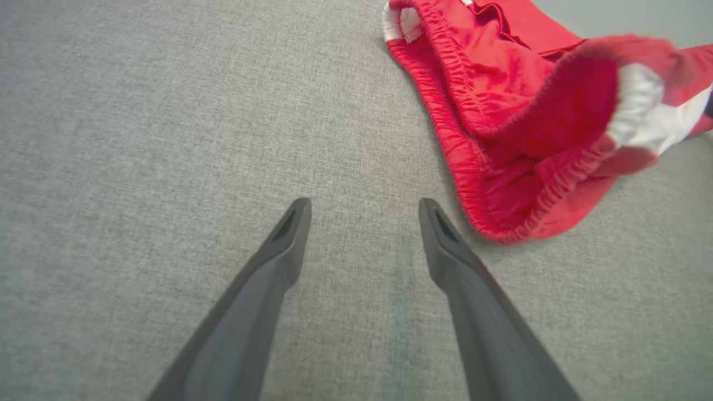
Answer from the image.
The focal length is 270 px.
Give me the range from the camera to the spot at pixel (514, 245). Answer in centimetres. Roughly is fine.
approximately 13 centimetres
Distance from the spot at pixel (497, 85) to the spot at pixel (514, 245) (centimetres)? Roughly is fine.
approximately 10 centimetres
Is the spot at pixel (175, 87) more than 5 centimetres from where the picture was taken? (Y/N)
Y
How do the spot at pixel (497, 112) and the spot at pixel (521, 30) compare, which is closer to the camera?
the spot at pixel (497, 112)
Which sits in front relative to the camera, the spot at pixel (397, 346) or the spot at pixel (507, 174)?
the spot at pixel (397, 346)
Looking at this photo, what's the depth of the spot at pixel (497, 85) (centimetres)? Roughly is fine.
approximately 16 centimetres
